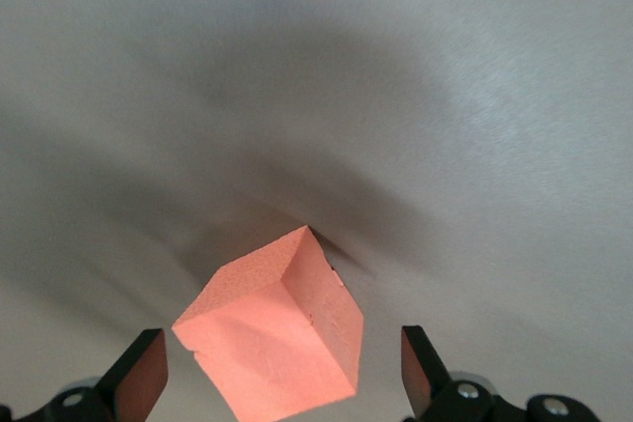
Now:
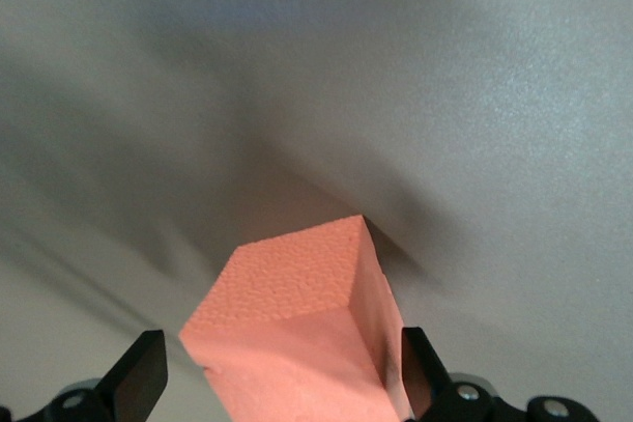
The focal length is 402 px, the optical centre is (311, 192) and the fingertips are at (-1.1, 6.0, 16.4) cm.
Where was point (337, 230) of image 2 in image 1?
[288, 239]
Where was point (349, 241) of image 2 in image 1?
[294, 243]
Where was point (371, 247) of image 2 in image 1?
[318, 249]
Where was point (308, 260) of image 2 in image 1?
[264, 262]
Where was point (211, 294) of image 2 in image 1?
[197, 299]
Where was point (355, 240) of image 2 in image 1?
[298, 241]
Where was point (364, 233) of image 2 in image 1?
[308, 238]
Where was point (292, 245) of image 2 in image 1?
[256, 256]
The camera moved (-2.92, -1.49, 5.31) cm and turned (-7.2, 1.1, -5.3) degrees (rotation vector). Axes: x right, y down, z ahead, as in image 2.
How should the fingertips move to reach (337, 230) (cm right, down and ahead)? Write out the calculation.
Match in image 1: (288, 239)
Lens distortion: small
Without the rotation = (288, 239) rotated by (7.2, -1.1, 5.3) degrees = (279, 186)
Parallax in x = 279 - 337 = -58 px
Pixels from centre = 279 - 311 = -32 px
Depth = (focal length * move right - pixels from centre * move ahead) / parallax = (402 * (-2.92) - (-32) * 5.31) / (-58) = (-1173.84 - (-169.92)) / (-58) = -1003.92 / (-58) = 17.3 cm
Right of the camera = (x - centre x) * depth / focal length = (337 - 311) * 17.3 / 402 = 1.1 cm
Down from the camera = (y - centre y) * depth / focal length = (230 - 192) * 17.3 / 402 = 1.6 cm
Offset = (right, down, depth) - fingertips = (1.1, 1.6, 17.3) - (-1.1, 6.0, 16.4) = (2.2, -4.4, 0.9) cm
Between the fingers? no
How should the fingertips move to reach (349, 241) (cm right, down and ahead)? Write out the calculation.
Match in image 1: (294, 243)
Lens distortion: small
Without the rotation = (294, 243) rotated by (7.2, -1.1, 5.3) degrees = (284, 190)
Parallax in x = 284 - 349 = -65 px
Pixels from centre = 284 - 311 = -27 px
Depth = (focal length * move right - pixels from centre * move ahead) / parallax = (402 * (-2.92) - (-27) * 5.31) / (-65) = (-1173.84 - (-143.37)) / (-65) = -1030.47 / (-65) = 15.9 cm
Right of the camera = (x - centre x) * depth / focal length = (349 - 311) * 15.9 / 402 = 1.5 cm
Down from the camera = (y - centre y) * depth / focal length = (241 - 192) * 15.9 / 402 = 1.9 cm
Offset = (right, down, depth) - fingertips = (1.5, 1.9, 15.9) - (-1.1, 6.0, 16.4) = (2.6, -4.1, -0.5) cm
Between the fingers? no
